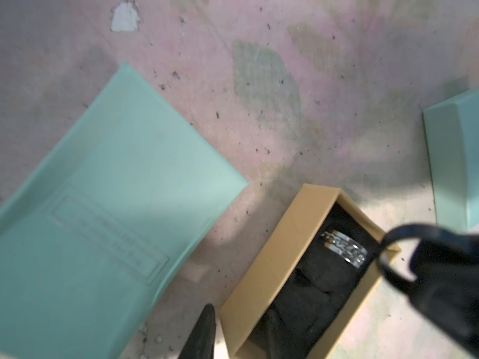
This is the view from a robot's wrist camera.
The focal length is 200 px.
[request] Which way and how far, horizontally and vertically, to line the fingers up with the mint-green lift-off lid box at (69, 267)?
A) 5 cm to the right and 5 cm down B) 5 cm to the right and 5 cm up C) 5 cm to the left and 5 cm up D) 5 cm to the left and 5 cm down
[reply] C
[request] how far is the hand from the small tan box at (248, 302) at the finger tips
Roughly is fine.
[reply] 1 cm
